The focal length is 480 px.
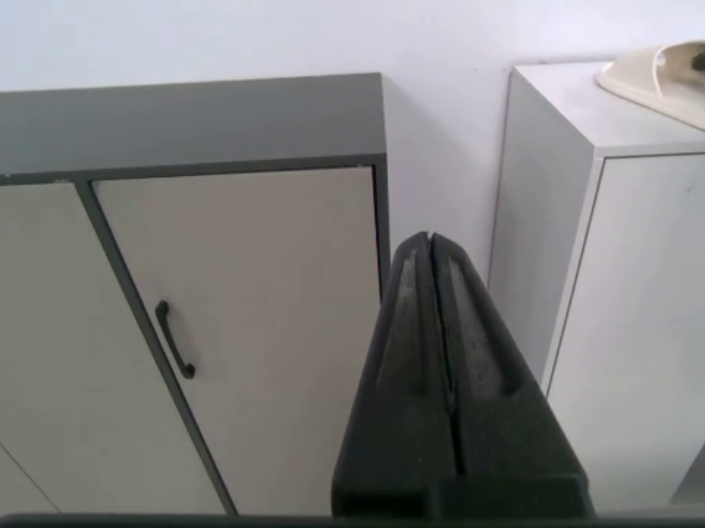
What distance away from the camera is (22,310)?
1.541ft

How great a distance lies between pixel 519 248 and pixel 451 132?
17.1 cm

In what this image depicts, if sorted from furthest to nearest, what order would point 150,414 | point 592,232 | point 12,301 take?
point 150,414
point 12,301
point 592,232

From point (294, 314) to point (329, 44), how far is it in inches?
12.36

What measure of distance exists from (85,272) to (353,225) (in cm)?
23.7

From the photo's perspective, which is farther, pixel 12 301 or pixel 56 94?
pixel 56 94

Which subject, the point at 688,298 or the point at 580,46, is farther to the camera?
the point at 580,46

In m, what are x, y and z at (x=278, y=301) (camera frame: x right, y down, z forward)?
(-0.068, 0.035, 0.447)

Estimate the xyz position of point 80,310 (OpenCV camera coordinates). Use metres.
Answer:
(-0.251, 0.043, 0.466)

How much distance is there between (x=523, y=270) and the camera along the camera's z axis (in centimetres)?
55.3

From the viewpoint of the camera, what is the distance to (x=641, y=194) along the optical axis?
1.227 feet

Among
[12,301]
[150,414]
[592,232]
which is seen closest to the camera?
[592,232]

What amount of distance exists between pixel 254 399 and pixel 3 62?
47.3 cm

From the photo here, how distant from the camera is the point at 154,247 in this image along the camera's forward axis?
419 millimetres

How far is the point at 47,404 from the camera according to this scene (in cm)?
55.2

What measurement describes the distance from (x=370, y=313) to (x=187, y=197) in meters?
0.18

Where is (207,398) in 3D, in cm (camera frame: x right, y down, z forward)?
(-15.6, 14.5, 53.3)

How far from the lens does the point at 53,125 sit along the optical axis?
1.573 ft

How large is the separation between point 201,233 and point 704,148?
1.312ft

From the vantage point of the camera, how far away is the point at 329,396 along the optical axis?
1.717ft

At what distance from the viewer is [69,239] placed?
0.42 m

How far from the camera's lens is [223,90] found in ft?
1.79

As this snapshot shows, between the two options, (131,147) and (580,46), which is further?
(580,46)
